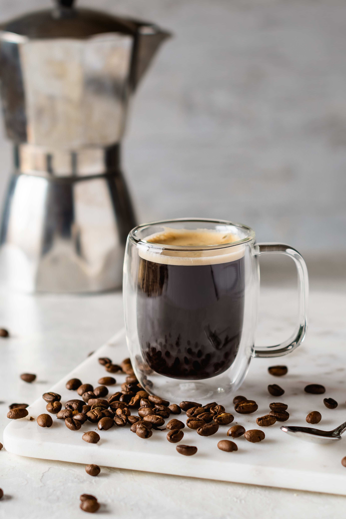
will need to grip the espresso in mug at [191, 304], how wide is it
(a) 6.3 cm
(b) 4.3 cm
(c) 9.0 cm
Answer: a
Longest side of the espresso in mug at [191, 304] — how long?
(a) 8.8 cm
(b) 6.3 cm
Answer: a
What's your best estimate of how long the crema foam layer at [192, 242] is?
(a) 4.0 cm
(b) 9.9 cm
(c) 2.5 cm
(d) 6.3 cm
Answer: d
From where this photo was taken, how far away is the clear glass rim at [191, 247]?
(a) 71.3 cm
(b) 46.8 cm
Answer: b
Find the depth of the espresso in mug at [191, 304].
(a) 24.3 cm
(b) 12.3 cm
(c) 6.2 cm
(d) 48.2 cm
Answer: d
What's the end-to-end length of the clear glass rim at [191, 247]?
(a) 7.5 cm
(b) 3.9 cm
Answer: a
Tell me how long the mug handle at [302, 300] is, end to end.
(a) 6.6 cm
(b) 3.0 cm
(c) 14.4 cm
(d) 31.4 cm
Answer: a
